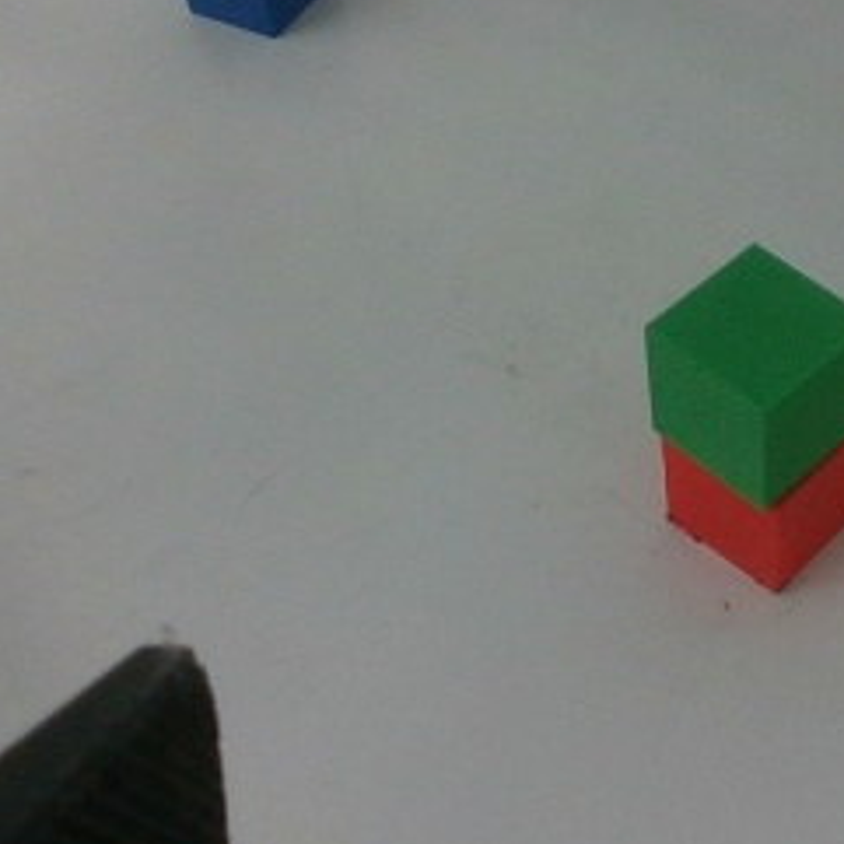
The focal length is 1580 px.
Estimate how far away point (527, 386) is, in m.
0.593
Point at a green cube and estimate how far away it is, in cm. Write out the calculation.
Location: (758, 348)
Edges: (691, 457), (822, 288)
Size in pixels = √((822 − 691)² + (457 − 288)²) = 214 px
Real size ≈ 6.7 cm
Depth = focal length × real size ÷ size in pixels = 1580 × 6.7 ÷ 214 = 49.5 cm
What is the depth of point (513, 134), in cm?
68.7
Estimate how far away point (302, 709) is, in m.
0.509
